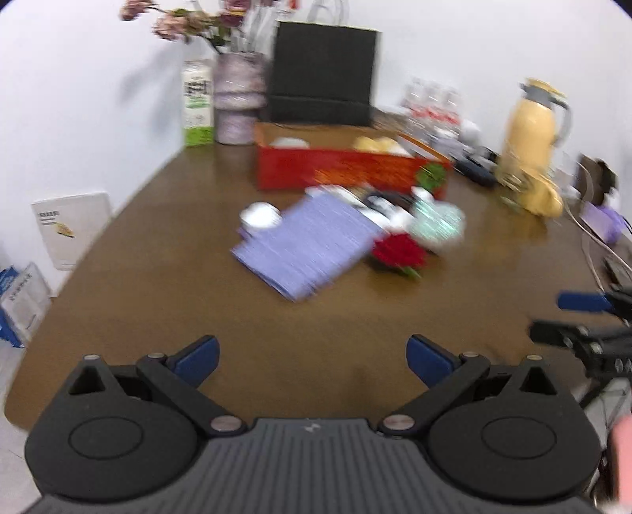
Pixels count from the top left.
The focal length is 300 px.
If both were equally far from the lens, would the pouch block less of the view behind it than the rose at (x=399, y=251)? No.
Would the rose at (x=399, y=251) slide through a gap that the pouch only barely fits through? Yes.
